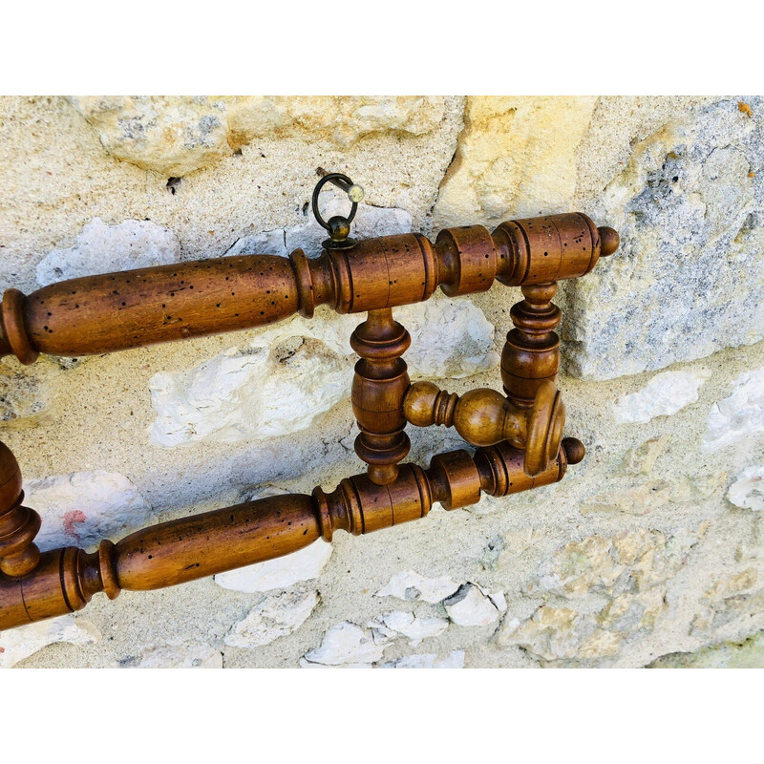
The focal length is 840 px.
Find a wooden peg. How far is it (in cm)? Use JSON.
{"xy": [493, 418], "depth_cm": 44.9}
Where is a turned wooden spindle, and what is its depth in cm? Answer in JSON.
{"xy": [381, 393], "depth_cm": 45.2}
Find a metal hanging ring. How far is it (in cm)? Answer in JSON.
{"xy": [318, 191], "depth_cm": 40.8}
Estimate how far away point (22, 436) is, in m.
0.458
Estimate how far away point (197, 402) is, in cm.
47.2
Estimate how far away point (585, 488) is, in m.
0.587
